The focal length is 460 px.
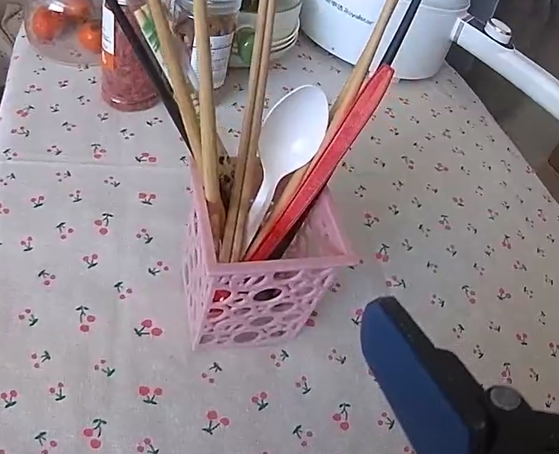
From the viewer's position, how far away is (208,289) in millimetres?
227

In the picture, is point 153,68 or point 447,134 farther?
point 447,134

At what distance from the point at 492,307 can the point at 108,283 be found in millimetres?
312

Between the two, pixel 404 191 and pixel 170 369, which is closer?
pixel 170 369

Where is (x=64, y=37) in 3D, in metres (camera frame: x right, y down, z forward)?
(-0.218, -0.197, 0.412)

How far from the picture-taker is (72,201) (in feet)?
1.05

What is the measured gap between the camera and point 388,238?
386 millimetres

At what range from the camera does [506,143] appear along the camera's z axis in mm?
537

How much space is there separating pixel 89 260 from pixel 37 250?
1.50 inches

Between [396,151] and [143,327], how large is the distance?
311mm

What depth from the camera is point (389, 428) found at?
0.921ft

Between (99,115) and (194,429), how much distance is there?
28.5cm

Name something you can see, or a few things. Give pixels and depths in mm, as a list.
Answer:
- white spoon (292, 132): 248 mm
- cherry-print tablecloth (113, 450): 228 mm
- red utensil (337, 143): 230 mm
- pink utensil holder (266, 293): 247 mm

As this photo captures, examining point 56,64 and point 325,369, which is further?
point 56,64

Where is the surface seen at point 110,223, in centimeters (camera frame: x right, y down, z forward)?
(-12.3, -0.2, 32.0)

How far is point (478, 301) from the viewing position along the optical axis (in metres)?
0.37

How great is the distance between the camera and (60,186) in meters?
0.33

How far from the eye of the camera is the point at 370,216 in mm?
397
